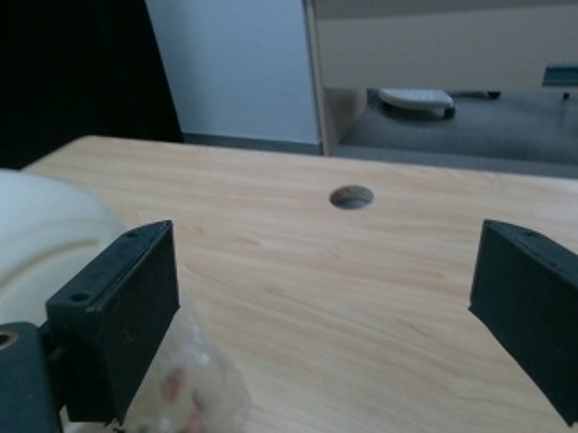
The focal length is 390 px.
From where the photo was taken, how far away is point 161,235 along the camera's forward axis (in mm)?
86

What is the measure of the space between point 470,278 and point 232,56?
1505 millimetres

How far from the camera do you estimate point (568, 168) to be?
4.523ft

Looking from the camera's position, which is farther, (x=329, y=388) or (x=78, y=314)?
(x=329, y=388)

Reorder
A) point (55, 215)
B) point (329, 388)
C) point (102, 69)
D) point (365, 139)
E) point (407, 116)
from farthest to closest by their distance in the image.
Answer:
1. point (407, 116)
2. point (365, 139)
3. point (102, 69)
4. point (329, 388)
5. point (55, 215)

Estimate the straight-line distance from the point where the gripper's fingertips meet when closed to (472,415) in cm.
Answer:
19.5

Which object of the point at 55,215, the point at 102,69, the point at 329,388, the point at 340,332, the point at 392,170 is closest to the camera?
the point at 55,215

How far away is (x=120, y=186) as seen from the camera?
0.539 meters

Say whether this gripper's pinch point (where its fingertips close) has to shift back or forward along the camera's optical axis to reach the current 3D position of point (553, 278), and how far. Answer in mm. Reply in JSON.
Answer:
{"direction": "back", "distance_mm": 42}

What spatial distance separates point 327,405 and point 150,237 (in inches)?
8.31

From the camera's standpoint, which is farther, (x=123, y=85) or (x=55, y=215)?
(x=123, y=85)

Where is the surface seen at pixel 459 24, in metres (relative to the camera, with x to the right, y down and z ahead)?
(0.530, -0.597, 1.206)

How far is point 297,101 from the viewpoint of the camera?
160.9 centimetres

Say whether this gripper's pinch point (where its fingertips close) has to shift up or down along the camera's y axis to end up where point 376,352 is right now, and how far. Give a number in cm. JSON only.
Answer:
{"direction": "down", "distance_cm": 9.0}

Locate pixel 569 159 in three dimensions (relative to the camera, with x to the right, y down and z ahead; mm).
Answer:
(1033, -209, 1425)

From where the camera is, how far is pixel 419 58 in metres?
1.315

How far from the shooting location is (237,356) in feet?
0.956

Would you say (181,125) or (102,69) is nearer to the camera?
(102,69)

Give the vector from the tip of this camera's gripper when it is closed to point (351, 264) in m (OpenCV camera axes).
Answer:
(0.046, 0.036, 0.238)

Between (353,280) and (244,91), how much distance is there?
4.863 feet

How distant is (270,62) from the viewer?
1543mm

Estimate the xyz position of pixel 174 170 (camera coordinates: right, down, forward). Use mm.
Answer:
(-161, -65, 554)

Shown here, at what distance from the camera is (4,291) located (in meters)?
0.108

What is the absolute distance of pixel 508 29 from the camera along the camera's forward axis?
115.9 centimetres

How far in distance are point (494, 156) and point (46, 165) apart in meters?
1.487

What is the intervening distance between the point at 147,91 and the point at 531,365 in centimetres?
181.3

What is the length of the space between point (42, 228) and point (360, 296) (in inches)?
9.57
